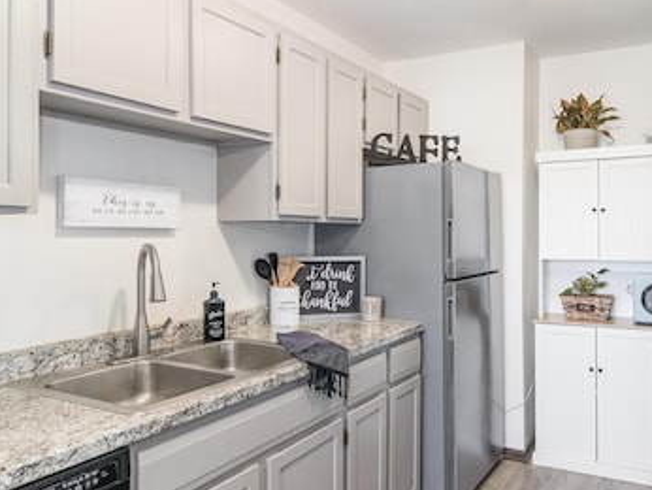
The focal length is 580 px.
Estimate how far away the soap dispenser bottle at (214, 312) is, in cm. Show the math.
Endpoints: (214, 282), (214, 341)
True size ≈ 23.9 cm
Apparent size = 341 - 282 = 59 px
Distance = focal length × true size / apparent size = 580 × 23.9 / 59 = 234.9 cm
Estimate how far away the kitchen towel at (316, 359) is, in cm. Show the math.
Endpoints: (277, 342), (349, 376)
True size ≈ 27.3 cm
Apparent size = √((349 - 277)² + (376 - 342)²) = 80 px
Distance = focal length × true size / apparent size = 580 × 27.3 / 80 = 197.9 cm
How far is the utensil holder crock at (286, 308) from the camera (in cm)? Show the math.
Endpoints: (283, 285), (283, 332)
True size ≈ 21.3 cm
Apparent size = 332 - 285 = 47 px
Distance = focal length × true size / apparent size = 580 × 21.3 / 47 = 262.9 cm
